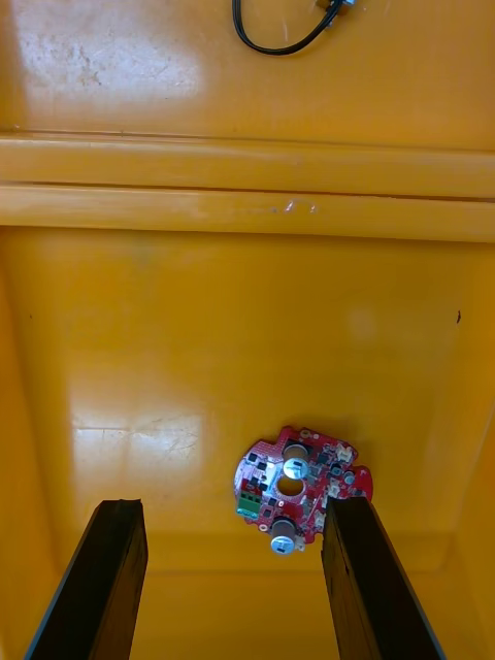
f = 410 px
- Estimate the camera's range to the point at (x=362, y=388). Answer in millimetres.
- About 255 millimetres.
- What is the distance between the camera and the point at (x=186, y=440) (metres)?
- Close to 0.268 metres.
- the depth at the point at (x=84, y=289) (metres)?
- I'd say 0.228 metres.
